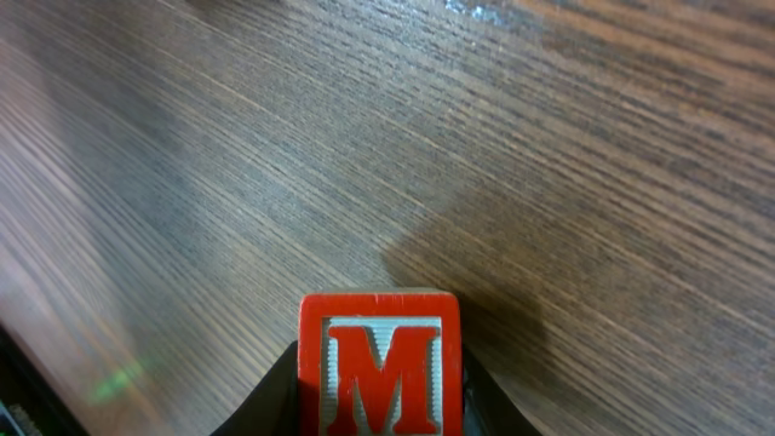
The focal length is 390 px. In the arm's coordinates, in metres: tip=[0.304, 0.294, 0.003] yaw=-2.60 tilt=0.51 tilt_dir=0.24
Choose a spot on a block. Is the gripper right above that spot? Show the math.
Block: at (380, 365)
Where the gripper would land: (410, 330)
Offset right in the picture ≈ 0.009 m (measured parallel to the ground, though from here the point appears left of the landing spot)
Offset up in the picture ≈ 0.013 m (measured parallel to the ground, though from here the point appears below the landing spot)
Picture right, in the arm's axes = (cos(yaw), sin(yaw)) = (cos(-2.60), sin(-2.60)) = (-0.857, -0.516)
Picture up, in the arm's axes = (-sin(yaw), cos(yaw)) = (0.516, -0.857)
Move = offset right × picture right + offset up × picture up = 0.009 × (-0.857, -0.516) + 0.013 × (0.516, -0.857) = (-0.001, -0.016) m
Target = tip + move = (0.304, 0.294) + (-0.001, -0.016) = (0.303, 0.278) m
Distance to move = √((-0.001)² + (-0.016)²) = 0.016 m
Lined up (within 0.02 m)? 0.016 < 0.02, so yes
